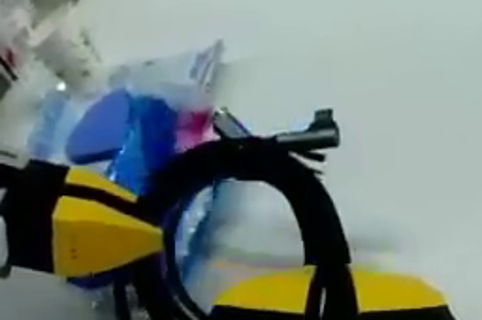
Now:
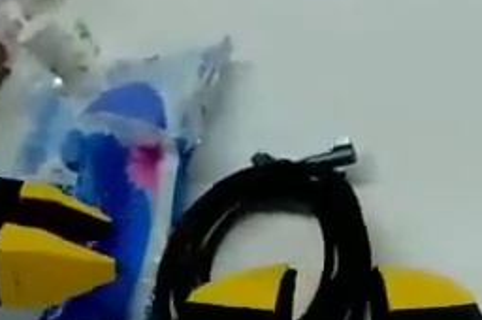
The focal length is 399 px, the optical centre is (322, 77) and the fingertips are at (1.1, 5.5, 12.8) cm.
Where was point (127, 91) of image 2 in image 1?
[126, 93]
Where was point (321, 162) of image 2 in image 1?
[298, 142]
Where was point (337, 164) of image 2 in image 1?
[318, 146]
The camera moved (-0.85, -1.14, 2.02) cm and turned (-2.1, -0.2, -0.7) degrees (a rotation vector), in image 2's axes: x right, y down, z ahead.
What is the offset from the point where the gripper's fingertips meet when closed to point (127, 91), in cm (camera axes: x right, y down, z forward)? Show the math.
In image 1: (126, 93)
Lens distortion: large, but it has little effect on this depth
With the camera's turn undone = (126, 93) rotated by (2.1, 0.2, 0.7) degrees = (128, 76)
Disparity in y = 76 − 91 = -15 px
Pixels from centre = 76 − 77 = -1 px
Depth = (focal length × move down − pixels from centre × move ahead) ÷ disparity = (399 × (-1.14) − (-1) × 2.02) ÷ (-15) = (-454.86 − (-2.02)) ÷ (-15) = -452.84 ÷ (-15) = 30.2 cm
Right of the camera ≈ -16.1 cm
Down from the camera ≈ 1.2 cm
From the fingertips = (right, down, depth) − fingertips = (-16.1, 1.2, 30.2) − (1.1, 5.5, 12.8) = (-17.2, -4.3, 17.4) cm
Is that point where the fingertips would close? no
